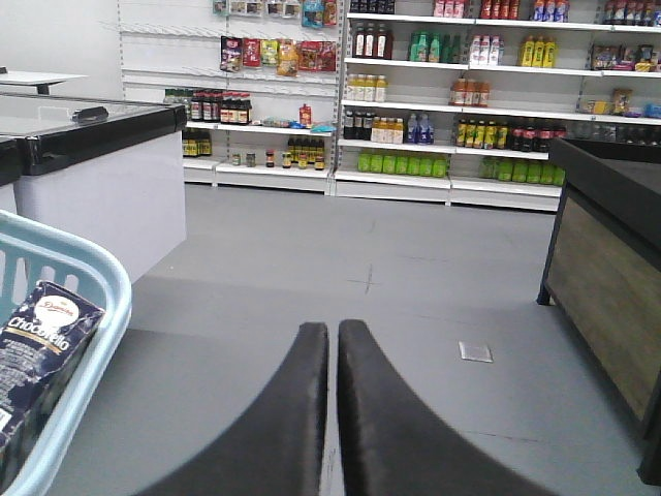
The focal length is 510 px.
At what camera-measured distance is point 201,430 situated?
147.0cm

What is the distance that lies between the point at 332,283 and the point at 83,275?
2124 millimetres

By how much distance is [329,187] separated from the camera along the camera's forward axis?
155.45 inches

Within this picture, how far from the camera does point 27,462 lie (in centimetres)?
24.4

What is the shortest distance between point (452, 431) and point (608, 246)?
6.073 feet

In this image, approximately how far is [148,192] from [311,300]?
91.5 cm

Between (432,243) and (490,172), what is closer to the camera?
(432,243)

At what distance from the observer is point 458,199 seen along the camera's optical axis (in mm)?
3857

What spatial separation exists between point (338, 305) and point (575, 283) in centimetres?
95.2

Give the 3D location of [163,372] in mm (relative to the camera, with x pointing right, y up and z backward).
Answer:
(-546, -473, -1716)

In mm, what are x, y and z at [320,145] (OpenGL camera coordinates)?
(-56, 694, -4117)

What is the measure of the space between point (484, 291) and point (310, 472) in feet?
8.317

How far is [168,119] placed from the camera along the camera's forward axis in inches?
68.03

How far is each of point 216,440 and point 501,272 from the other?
279.5cm

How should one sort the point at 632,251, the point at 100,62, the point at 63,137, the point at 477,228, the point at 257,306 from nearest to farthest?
the point at 63,137
the point at 632,251
the point at 257,306
the point at 477,228
the point at 100,62

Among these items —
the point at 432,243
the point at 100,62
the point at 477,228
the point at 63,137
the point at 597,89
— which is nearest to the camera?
the point at 63,137

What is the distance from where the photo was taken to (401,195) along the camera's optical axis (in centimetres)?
390.0

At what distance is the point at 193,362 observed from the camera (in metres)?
1.783

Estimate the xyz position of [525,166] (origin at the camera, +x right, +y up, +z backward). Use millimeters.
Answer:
(1515, 493, -3932)

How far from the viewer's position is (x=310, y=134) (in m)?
3.910

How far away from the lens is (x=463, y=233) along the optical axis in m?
3.289

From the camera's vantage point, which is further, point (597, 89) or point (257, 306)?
point (597, 89)

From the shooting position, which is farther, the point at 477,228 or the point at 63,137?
the point at 477,228
